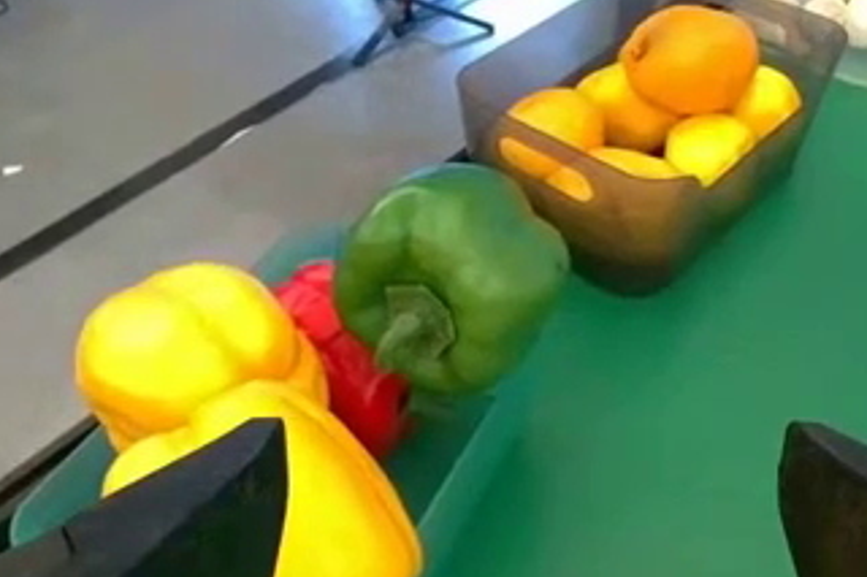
Q: Work out how far left or right the green pepper is from the claw. (in cm) Answer in JSON. Use signs: + is left.
A: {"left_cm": 1.5}
Q: How far must the end effector move forward until its tips are level with the green pepper in cm? Answer in JSON.
A: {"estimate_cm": 17.6}
